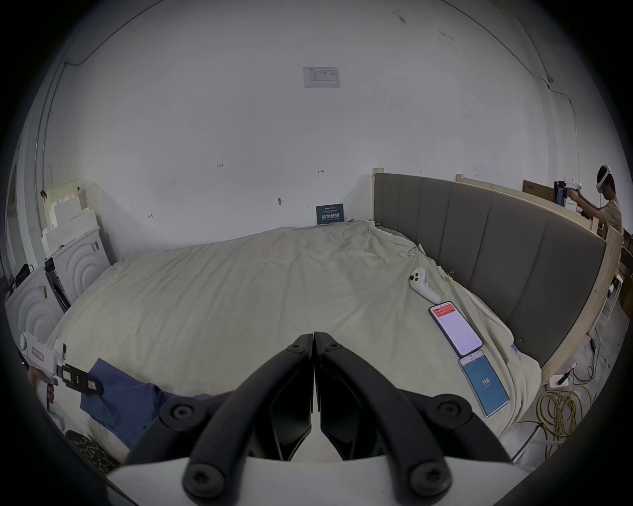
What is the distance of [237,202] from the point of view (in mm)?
1074

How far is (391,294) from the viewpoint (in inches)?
19.38

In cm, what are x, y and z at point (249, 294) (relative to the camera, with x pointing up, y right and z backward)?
(-13.0, -21.5, -56.1)

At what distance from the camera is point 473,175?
3.938 feet

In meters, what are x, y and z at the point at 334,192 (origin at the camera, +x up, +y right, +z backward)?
(0.389, 0.109, -1.145)

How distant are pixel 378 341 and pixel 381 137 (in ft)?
3.91

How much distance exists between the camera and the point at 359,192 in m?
1.17

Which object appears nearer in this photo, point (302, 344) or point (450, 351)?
point (302, 344)

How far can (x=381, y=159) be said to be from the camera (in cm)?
109.1

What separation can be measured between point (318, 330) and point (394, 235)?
58.2 cm

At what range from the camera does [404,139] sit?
1045 millimetres

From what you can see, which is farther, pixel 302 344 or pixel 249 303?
pixel 249 303

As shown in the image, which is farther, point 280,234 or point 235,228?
point 235,228

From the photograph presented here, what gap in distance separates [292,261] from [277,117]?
2.818 ft

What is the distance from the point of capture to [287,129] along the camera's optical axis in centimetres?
94.1

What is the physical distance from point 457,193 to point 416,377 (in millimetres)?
501

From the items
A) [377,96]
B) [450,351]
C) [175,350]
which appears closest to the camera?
[450,351]

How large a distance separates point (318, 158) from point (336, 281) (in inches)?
31.89

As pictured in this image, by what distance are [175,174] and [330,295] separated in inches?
47.66

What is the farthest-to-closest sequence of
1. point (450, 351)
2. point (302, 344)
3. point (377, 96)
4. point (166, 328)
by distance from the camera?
point (377, 96), point (166, 328), point (450, 351), point (302, 344)

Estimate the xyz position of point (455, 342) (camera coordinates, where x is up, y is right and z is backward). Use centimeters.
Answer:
(-20.0, 31.1, -31.6)

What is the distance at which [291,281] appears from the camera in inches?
23.98

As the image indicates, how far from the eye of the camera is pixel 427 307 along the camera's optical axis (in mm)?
431
